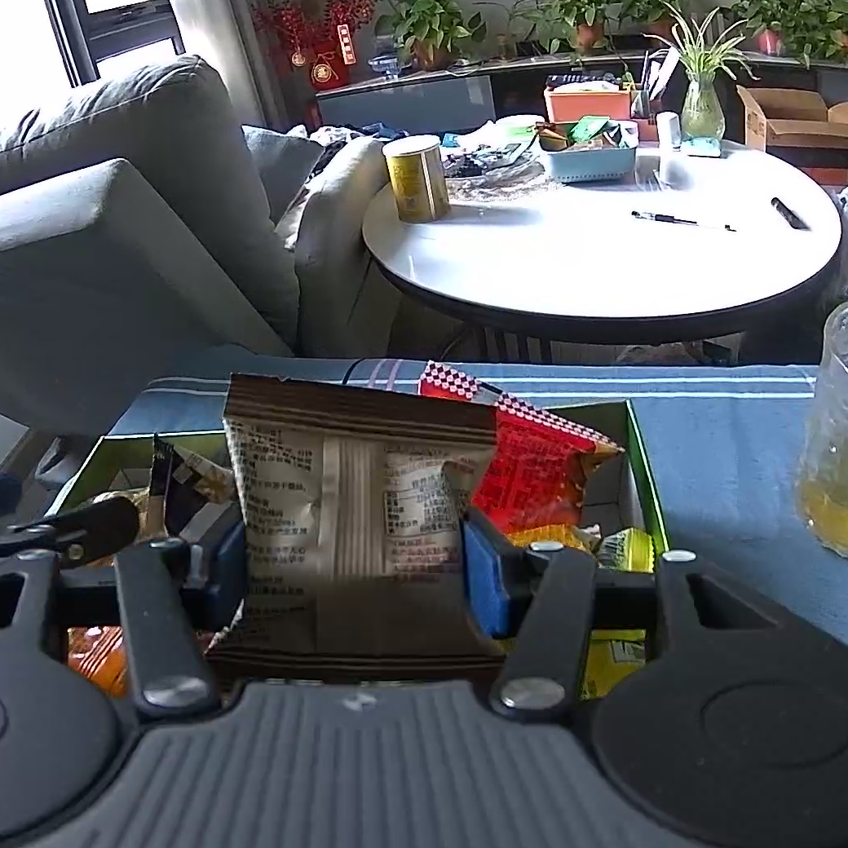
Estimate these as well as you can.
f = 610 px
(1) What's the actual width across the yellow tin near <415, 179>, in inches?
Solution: roughly 3 inches
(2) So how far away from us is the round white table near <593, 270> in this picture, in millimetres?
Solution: roughly 667 millimetres
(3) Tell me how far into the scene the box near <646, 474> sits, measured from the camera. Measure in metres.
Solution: roughly 0.22 metres
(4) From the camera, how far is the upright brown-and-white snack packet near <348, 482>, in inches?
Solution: roughly 5 inches
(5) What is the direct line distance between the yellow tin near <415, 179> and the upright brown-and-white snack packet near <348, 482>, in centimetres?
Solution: roughly 80 centimetres
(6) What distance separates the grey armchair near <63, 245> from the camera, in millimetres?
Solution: roughly 456 millimetres
